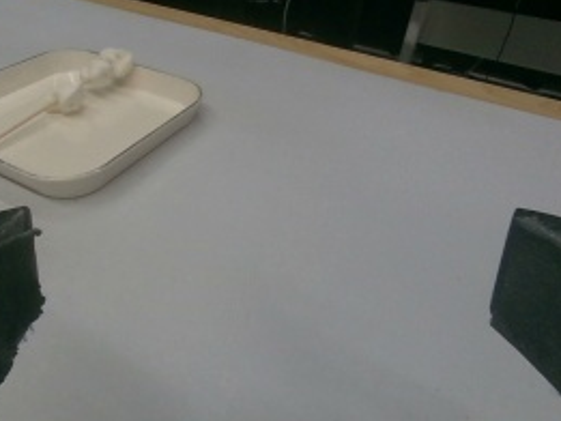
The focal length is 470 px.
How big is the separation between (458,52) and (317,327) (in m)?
1.69

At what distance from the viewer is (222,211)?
259 mm

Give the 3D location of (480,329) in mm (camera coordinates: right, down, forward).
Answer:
(87, 52, 220)

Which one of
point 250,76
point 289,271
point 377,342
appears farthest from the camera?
point 250,76

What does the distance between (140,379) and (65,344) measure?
35 millimetres

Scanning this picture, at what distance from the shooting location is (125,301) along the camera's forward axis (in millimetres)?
203

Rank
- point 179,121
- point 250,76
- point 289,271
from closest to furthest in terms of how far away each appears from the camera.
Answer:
point 289,271 < point 179,121 < point 250,76

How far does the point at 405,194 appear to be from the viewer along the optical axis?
0.965 feet

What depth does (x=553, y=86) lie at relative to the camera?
5.699 feet

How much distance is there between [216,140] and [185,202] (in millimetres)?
70

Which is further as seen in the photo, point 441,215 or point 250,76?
point 250,76

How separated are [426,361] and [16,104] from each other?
1.024ft

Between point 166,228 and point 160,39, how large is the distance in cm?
28.2

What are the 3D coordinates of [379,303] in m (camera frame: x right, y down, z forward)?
(0.044, 0.043, 0.223)

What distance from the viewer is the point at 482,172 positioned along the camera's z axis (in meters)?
0.32

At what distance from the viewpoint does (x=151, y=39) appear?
1.473ft

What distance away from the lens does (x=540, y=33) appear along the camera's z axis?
153.1cm

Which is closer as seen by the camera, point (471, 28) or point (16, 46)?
point (16, 46)

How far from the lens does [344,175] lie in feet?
0.99

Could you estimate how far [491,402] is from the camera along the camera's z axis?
193 millimetres

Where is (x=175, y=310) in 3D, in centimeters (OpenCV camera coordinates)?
(-4.7, 4.4, 20.4)

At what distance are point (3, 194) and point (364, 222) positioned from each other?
0.20 meters

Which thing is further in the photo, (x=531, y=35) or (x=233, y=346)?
(x=531, y=35)
